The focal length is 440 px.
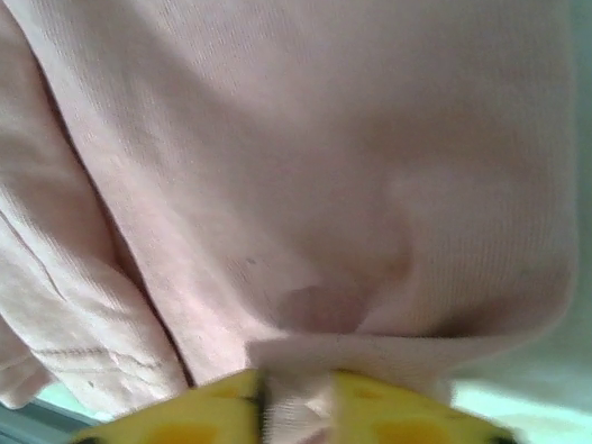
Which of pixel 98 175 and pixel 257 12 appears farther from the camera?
pixel 98 175

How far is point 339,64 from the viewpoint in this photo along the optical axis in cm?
7.3

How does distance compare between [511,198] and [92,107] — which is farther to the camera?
[92,107]

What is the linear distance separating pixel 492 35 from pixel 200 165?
6.1cm

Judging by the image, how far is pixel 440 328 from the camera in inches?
3.23

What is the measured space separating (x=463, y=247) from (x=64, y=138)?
0.09 meters

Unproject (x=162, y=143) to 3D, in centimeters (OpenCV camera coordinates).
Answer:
(-2.9, -1.7, 9.5)

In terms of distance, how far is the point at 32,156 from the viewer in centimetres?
9.7

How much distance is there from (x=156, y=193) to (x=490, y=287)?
72mm

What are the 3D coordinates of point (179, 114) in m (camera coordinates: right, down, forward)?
(-0.024, -0.022, 0.092)

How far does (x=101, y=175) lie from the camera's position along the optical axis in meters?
0.10

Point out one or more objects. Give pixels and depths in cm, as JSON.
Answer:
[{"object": "pink t-shirt", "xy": [306, 152], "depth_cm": 8.4}]

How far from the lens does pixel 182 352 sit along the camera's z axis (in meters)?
0.12

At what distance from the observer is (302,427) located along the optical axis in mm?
94

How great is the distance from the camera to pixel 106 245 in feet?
0.36

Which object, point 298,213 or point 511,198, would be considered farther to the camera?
point 298,213

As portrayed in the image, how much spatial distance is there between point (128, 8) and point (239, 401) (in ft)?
0.25

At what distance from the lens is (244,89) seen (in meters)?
0.08
